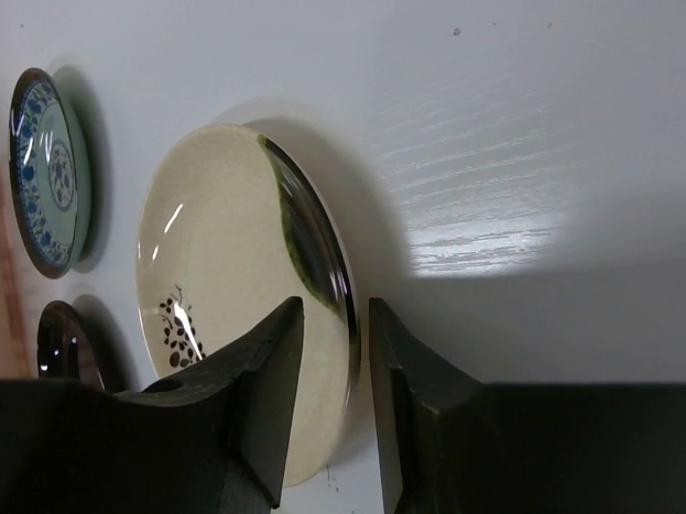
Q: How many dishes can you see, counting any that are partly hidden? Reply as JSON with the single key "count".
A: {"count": 3}
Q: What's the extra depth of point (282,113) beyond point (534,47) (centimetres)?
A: 6.2
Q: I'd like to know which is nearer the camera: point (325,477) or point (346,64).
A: point (346,64)
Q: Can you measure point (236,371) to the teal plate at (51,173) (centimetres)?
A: 34.4
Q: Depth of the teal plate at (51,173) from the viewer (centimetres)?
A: 34.2
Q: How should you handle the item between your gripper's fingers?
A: Grip its rim gently; it could chip.
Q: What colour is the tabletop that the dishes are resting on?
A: The tabletop is white.
